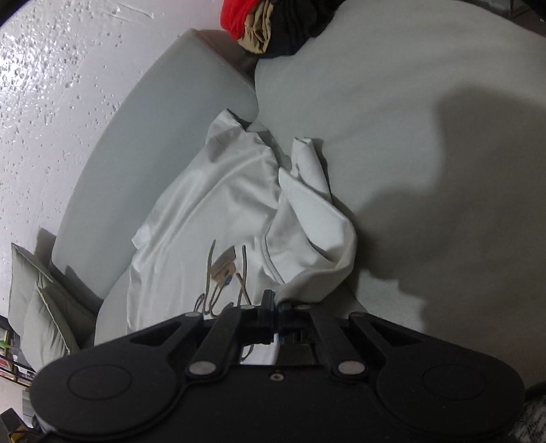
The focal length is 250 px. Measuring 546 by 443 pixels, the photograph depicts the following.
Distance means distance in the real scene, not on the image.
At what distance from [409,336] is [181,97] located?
0.488 metres

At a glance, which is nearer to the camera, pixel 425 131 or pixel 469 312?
pixel 469 312

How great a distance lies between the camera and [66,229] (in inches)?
21.24

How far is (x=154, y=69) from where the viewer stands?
37.2 cm

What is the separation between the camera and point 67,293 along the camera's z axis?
2.088ft

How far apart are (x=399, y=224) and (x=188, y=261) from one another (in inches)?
11.40

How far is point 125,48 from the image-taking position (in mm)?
376

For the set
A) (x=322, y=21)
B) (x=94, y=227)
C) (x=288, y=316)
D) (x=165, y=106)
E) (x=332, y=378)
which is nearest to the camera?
(x=332, y=378)

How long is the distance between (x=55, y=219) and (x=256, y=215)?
0.762 meters

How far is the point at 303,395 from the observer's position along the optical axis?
42 mm

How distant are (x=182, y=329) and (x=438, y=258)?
0.407 ft

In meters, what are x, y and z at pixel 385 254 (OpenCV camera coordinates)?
(0.068, 0.013, 0.143)

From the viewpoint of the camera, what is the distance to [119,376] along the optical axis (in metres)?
0.041

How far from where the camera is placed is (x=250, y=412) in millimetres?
38

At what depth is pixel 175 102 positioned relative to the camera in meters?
0.406

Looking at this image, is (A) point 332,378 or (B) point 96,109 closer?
(A) point 332,378

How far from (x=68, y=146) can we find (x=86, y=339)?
0.642m

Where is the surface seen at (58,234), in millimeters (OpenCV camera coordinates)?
(-641, 5, 561)

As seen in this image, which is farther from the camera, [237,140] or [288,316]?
[237,140]

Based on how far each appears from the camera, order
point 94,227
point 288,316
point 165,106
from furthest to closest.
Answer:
point 94,227
point 165,106
point 288,316

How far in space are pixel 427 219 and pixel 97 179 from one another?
0.604 metres

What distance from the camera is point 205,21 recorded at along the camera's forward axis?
1.290ft

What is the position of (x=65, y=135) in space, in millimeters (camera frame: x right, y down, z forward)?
(-537, -252, 460)
